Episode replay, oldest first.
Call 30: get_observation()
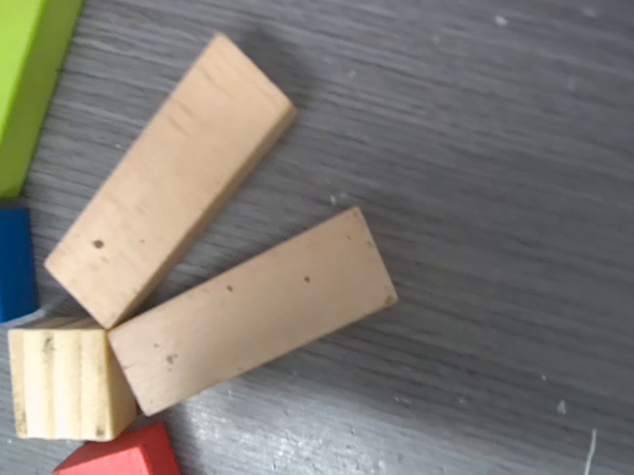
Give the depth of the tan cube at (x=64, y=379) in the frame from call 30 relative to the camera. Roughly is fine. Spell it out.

twelve centimetres

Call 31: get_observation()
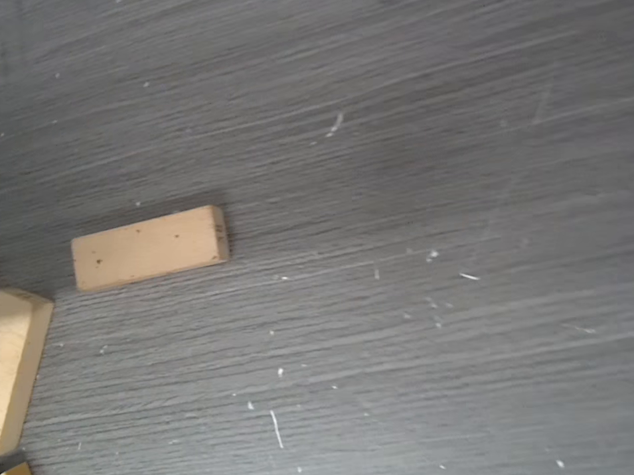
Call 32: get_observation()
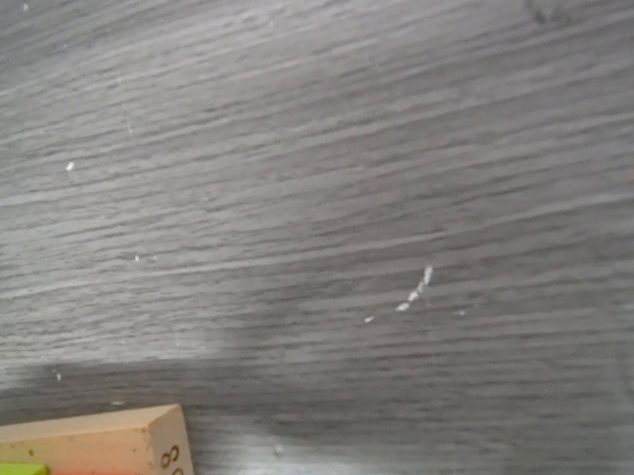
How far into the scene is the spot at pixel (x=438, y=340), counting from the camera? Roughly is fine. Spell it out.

ten centimetres

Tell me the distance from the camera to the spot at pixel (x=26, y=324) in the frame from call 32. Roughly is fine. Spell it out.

fourteen centimetres

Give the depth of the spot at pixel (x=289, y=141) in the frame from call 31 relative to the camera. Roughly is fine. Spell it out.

twenty-one centimetres

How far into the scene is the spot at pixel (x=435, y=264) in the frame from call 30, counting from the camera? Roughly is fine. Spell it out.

twelve centimetres

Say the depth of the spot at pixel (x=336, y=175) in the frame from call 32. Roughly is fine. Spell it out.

eleven centimetres

